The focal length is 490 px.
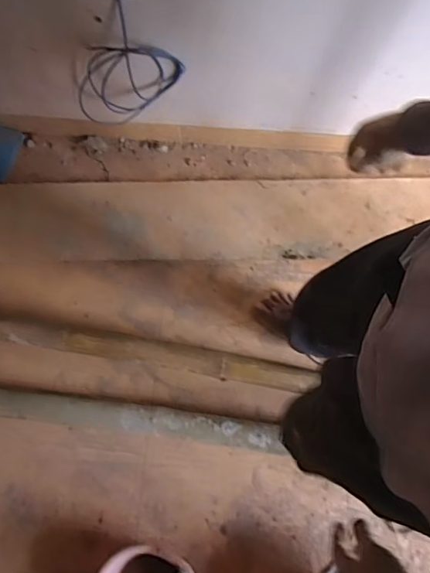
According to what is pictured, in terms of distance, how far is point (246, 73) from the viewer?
1040 millimetres

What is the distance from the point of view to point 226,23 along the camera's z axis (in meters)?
0.900

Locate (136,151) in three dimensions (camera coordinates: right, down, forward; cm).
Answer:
(-23.9, -41.7, 141.4)

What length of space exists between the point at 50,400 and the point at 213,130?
0.862 meters

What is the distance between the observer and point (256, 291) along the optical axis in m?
1.350

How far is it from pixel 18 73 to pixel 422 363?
3.728 feet

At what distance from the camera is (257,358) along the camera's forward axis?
1309 millimetres

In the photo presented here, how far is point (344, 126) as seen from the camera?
1264mm

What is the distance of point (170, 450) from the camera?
50.44 inches

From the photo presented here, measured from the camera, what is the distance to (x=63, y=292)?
1.329 metres

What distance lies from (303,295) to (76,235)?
661 millimetres

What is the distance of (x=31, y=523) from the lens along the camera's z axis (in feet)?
4.142

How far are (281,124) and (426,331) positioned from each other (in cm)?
105.9

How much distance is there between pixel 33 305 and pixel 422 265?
3.793 feet

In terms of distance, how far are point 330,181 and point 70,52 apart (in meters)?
0.777

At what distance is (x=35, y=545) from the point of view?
1.255 meters

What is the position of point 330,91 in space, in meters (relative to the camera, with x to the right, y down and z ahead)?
(0.268, -0.465, 1.098)

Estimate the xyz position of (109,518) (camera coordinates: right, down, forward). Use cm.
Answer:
(-26.2, 54.7, 125.5)
